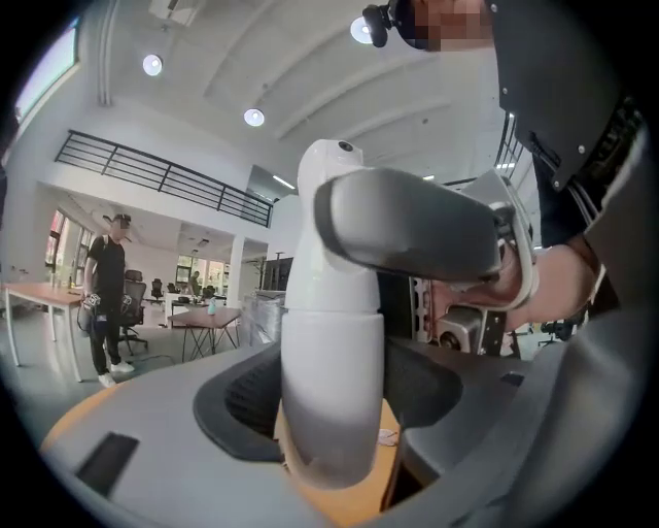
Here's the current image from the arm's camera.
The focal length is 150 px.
Q: Verify: the point at 240,169 has smaller depth from the camera than the point at 440,162. True or false?
A: True
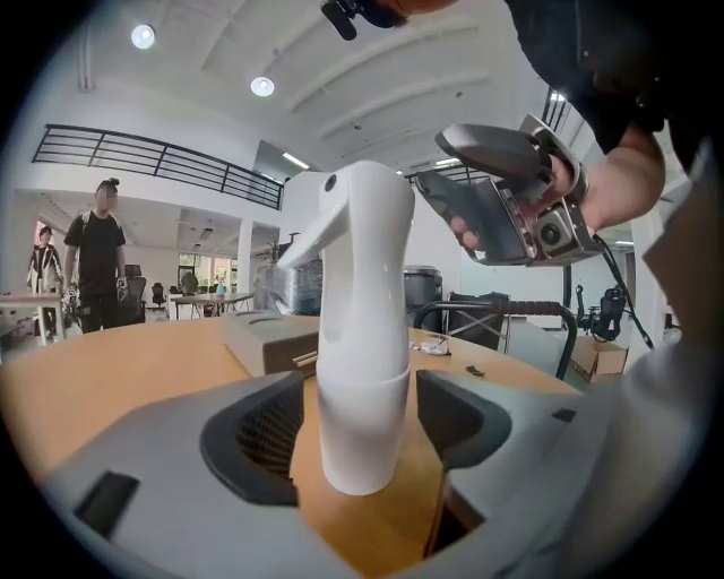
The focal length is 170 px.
Q: Verify: the point at 212,325 has smaller depth from the camera than the point at 259,150. True or false?
A: True
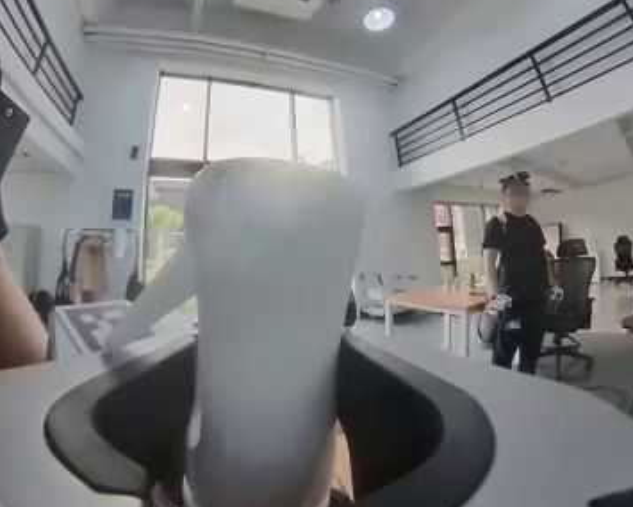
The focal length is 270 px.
Q: Verify: the point at 95,141 has smaller depth from the camera than the point at 464,309. True or false?
A: False
